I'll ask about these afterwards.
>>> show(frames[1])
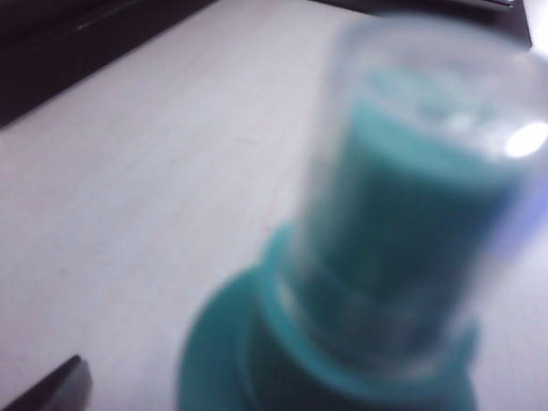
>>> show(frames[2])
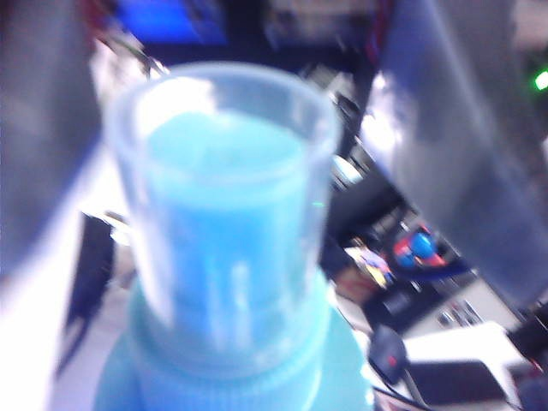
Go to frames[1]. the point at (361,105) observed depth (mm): 250
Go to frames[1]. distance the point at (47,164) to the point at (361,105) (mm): 174
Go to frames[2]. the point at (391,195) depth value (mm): 359
